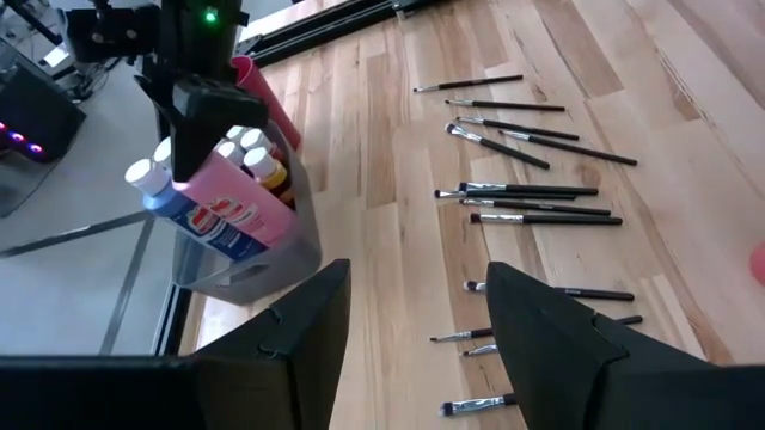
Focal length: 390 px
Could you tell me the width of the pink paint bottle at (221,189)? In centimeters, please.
4.4
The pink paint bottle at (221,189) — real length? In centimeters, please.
10.3
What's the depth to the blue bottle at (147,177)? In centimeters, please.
34.7
